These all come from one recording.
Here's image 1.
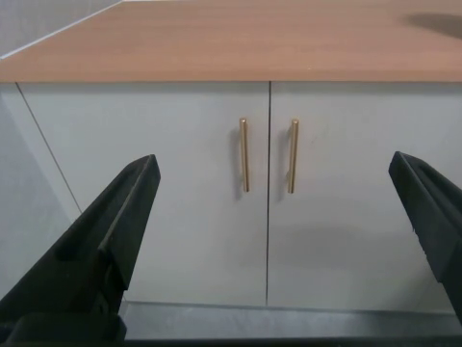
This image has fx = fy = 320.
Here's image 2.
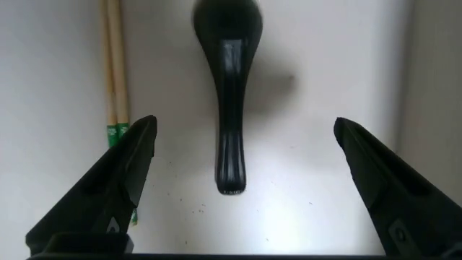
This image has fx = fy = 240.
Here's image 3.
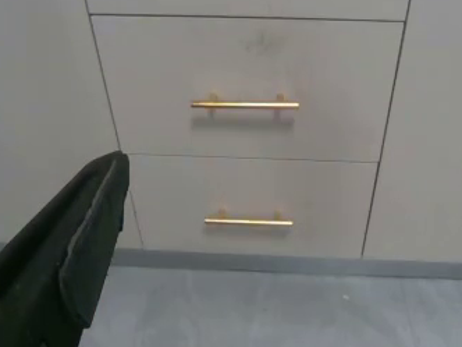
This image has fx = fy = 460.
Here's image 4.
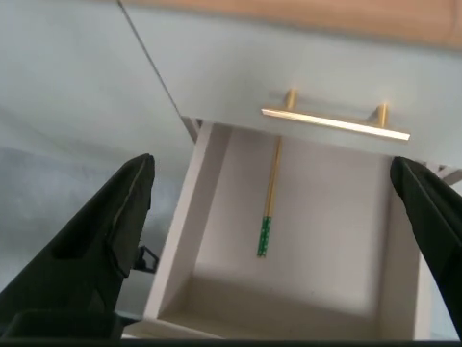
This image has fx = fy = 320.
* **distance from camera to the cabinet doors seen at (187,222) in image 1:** 689 mm
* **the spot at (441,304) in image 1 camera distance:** 813 mm
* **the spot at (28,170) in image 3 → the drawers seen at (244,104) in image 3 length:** 404 mm
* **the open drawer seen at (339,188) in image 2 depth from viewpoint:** 209 mm
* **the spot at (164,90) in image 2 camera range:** 177 mm
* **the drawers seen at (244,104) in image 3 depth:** 642 mm
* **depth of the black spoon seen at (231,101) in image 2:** 167 mm
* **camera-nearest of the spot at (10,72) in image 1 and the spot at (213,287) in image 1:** The spot at (10,72) in image 1
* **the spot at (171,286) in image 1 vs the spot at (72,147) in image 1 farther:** The spot at (171,286) in image 1
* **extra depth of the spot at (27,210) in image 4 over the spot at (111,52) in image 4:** 818 mm
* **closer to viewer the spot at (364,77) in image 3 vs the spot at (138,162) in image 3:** The spot at (364,77) in image 3
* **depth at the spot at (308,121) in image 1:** 504 mm
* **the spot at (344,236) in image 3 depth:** 810 mm
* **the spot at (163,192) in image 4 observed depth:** 1049 mm
